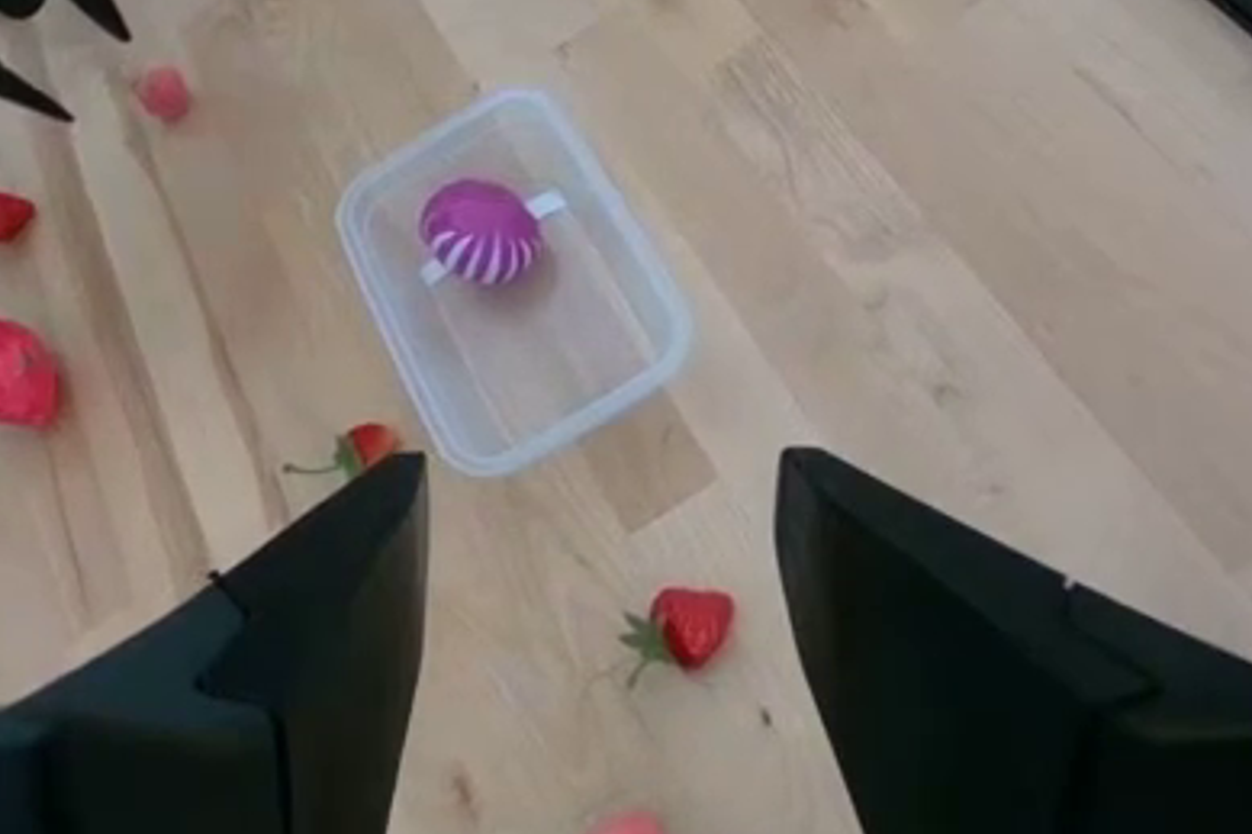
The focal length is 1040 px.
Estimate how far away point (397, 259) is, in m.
0.524
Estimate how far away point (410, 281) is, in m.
0.533
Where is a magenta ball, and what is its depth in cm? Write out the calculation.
Location: (477, 227)
Opposite edges: (440, 190), (522, 272)
Span in pixels = √((522 − 440)² + (272 − 190)²) = 116 px
Physical span ≈ 5.5 cm
Depth = focal length × physical span / span in pixels = 1040 × 5.5 / 116 = 49.3 cm
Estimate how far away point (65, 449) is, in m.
0.572
